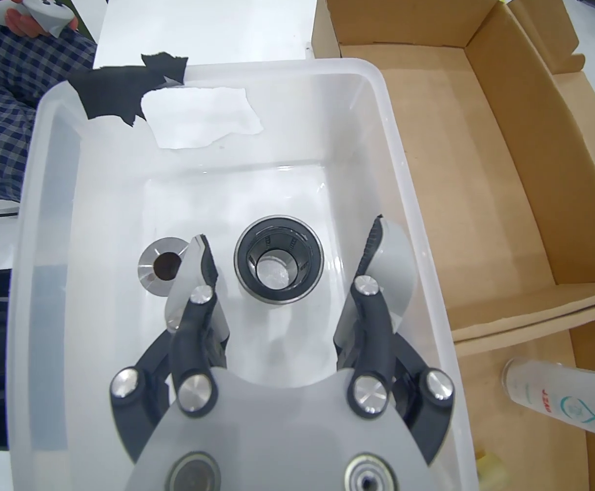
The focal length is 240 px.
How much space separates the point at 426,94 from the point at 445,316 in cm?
26.2

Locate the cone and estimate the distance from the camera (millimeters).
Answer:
(157, 268), 147 millimeters

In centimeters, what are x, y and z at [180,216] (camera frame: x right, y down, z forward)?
(-10.6, -2.6, 20.4)

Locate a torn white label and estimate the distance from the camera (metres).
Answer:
(202,115), 0.148 metres

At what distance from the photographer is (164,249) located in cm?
14.8

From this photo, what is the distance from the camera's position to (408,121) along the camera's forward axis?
0.242 m

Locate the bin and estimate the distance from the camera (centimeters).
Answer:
(51, 189), 11.0 centimeters

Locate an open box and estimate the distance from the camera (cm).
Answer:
[477, 155], 24.1 cm

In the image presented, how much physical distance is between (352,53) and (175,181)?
248 millimetres

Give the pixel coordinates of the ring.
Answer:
[278,262]

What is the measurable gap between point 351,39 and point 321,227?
9.08 inches

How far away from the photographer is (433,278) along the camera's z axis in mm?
111

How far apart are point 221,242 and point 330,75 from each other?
0.150 metres

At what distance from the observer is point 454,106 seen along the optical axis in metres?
0.251

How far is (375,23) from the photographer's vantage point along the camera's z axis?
0.770ft

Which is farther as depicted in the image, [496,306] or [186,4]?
[186,4]

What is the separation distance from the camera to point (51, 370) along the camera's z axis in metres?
0.102

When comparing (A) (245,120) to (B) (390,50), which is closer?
(A) (245,120)

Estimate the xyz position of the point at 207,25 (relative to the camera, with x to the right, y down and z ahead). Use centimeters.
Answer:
(-10.9, -26.6, 25.2)

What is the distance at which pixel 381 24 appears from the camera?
0.776ft

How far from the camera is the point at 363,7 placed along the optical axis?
8.54 inches

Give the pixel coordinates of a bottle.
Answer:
(550,397)
